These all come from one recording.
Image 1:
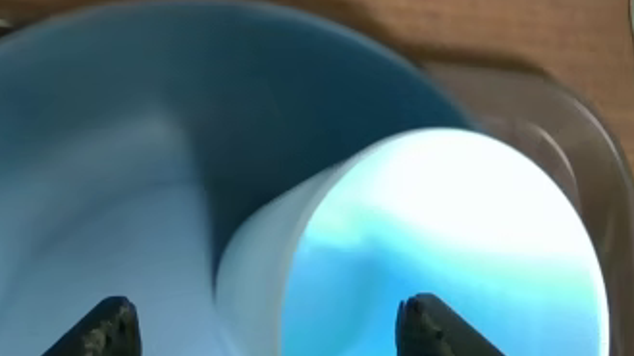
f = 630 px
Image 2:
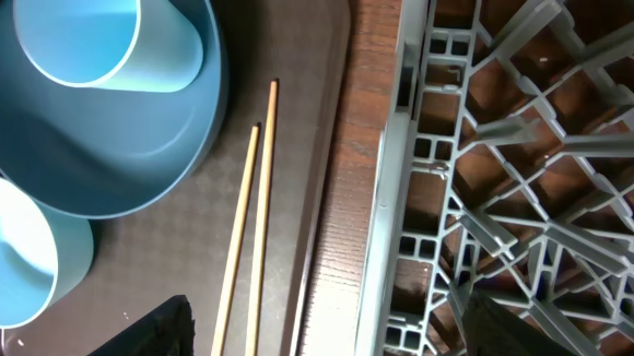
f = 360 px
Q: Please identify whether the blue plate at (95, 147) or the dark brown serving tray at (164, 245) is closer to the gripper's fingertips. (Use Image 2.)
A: The dark brown serving tray
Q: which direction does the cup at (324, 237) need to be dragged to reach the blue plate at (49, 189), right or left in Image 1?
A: Left
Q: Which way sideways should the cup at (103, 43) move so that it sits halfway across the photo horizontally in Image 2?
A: Right
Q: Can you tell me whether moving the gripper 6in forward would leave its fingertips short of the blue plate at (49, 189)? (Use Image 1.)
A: No
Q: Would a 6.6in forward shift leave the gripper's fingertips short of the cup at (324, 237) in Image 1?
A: No
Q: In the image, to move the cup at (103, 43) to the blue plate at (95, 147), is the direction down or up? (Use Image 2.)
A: Down
